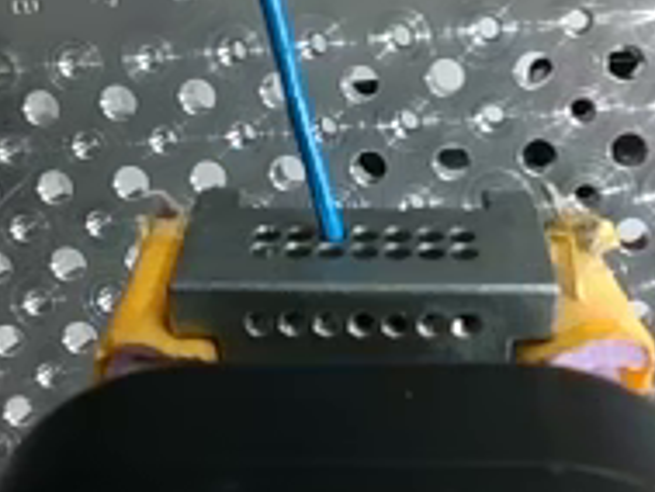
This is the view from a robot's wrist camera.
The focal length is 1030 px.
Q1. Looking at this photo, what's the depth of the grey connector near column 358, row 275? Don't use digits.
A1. Twelve centimetres.

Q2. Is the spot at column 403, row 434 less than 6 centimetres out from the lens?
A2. No.

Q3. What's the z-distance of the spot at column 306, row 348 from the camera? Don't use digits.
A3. Twelve centimetres.

